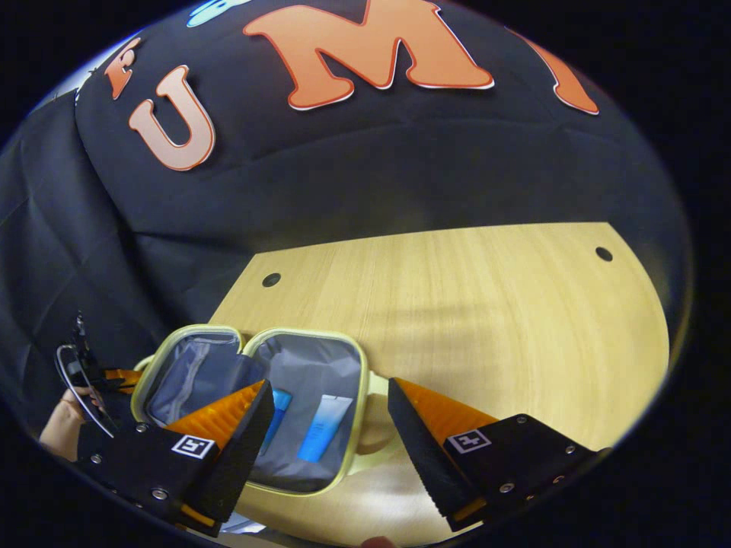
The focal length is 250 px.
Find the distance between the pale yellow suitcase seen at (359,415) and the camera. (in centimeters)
25.1
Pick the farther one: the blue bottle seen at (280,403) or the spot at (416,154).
spot at (416,154)
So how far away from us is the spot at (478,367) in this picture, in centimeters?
32.8
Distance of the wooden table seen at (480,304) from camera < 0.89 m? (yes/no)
Yes
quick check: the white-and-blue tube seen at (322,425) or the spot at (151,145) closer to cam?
white-and-blue tube seen at (322,425)
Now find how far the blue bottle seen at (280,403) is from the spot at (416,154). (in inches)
21.0
